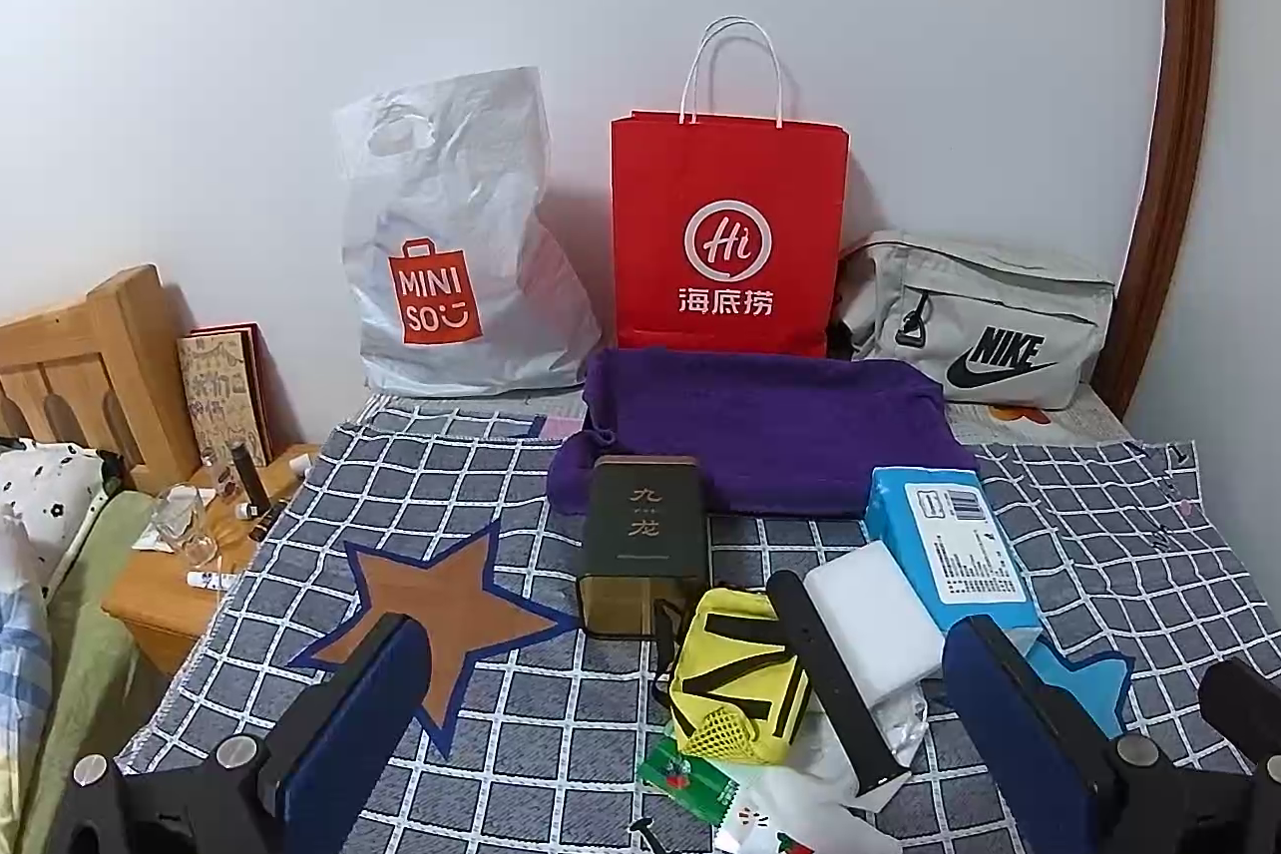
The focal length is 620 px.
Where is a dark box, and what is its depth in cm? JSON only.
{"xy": [645, 546], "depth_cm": 37.1}
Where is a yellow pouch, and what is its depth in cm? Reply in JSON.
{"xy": [739, 690], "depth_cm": 31.2}
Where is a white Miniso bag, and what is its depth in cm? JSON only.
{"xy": [468, 293], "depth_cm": 51.5}
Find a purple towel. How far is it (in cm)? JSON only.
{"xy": [784, 433], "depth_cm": 57.9}
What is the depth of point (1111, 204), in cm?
65.0
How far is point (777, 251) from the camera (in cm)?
58.2
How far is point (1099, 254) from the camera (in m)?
0.695
